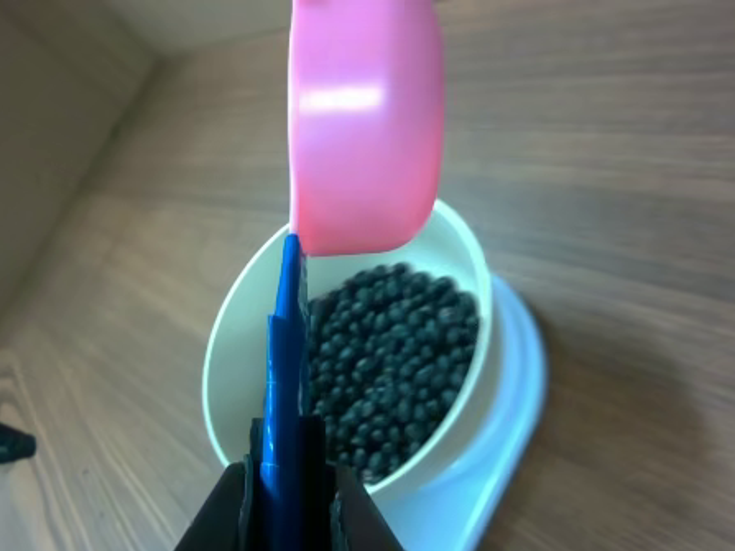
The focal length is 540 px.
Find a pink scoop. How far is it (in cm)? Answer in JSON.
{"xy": [367, 83], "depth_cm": 11.5}
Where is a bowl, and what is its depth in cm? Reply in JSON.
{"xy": [443, 252], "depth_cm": 29.7}
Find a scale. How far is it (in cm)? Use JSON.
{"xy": [436, 518], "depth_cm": 26.9}
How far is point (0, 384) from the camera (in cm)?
76.6
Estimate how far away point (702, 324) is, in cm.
25.1
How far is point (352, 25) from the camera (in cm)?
11.6
